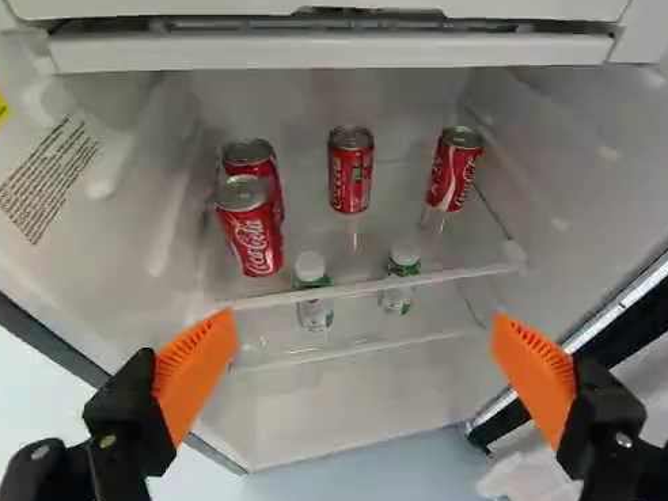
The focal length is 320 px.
Query: Is it the point at (x=102, y=308) or the point at (x=29, y=197) that's closer to the camera?
a) the point at (x=102, y=308)
b) the point at (x=29, y=197)
Result: b
Query: Which is further off, the point at (x=73, y=312) or the point at (x=649, y=277)?
a) the point at (x=73, y=312)
b) the point at (x=649, y=277)
Result: b
Query: I want to know how far the point at (x=465, y=31) is from the camera.
a) 33.1 centimeters
b) 10.5 centimeters
c) 18.7 centimeters
d) 5.9 centimeters
Result: c
Query: Which is the more faraway one, the point at (x=619, y=470) or the point at (x=641, y=251)?
a) the point at (x=641, y=251)
b) the point at (x=619, y=470)
Result: a
Query: Please estimate how far the point at (x=619, y=470) lies from the point at (x=73, y=312).
a) 105.0 centimeters
b) 25.9 centimeters
c) 52.1 centimeters
d) 211.5 centimeters
Result: b
